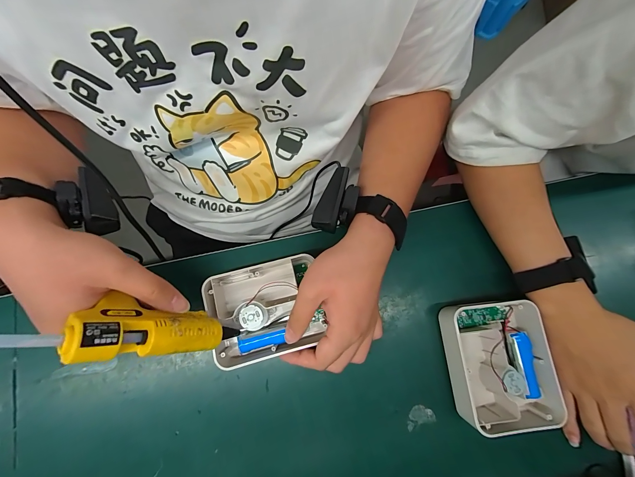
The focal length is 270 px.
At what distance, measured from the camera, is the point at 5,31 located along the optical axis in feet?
0.588

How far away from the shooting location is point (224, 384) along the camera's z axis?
309mm

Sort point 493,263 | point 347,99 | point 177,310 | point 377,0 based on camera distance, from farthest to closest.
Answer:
point 493,263, point 347,99, point 177,310, point 377,0

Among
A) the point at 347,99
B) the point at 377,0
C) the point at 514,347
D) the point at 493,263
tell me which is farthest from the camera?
the point at 493,263

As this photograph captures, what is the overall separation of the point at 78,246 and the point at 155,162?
0.170 metres

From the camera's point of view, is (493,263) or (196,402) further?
(493,263)

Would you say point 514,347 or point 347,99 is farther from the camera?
point 514,347

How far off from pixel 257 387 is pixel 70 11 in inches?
14.08

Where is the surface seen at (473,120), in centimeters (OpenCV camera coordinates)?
(16.8, -12.7, 28.9)

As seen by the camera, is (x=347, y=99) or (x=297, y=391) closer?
(x=347, y=99)

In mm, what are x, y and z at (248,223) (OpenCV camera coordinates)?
(-104, -23, 400)

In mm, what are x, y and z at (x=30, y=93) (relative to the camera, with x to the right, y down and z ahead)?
(-277, -140, 258)

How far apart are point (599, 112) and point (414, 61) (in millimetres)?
171

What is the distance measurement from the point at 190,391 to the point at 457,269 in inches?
14.19

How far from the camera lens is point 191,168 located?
1.148 feet

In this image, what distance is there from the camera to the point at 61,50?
190mm

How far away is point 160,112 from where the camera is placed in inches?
9.64

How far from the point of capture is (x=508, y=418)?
10.95 inches

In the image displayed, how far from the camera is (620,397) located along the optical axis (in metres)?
0.268

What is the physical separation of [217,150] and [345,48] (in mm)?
189

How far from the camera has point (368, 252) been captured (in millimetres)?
264

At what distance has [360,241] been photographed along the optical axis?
0.262 m

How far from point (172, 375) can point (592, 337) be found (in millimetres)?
460
